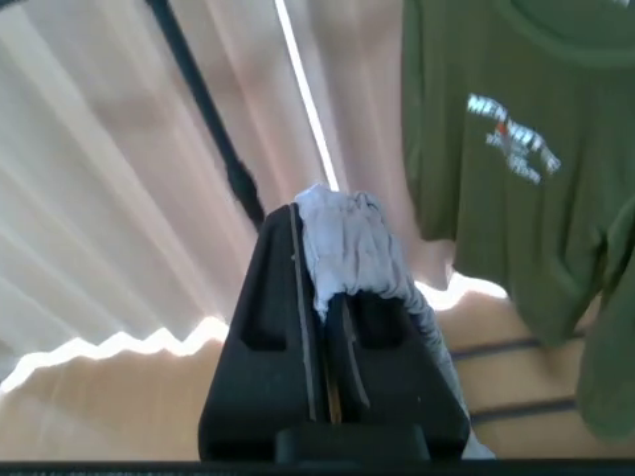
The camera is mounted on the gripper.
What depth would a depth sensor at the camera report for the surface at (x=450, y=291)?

Roughly 123.4 cm.

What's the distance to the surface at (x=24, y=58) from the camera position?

59.9 cm or so.

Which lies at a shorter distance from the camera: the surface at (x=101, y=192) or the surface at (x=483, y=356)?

The surface at (x=101, y=192) is in front.

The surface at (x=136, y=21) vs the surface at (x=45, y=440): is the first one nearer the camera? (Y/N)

Y

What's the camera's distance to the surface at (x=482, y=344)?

112.7 cm or so.

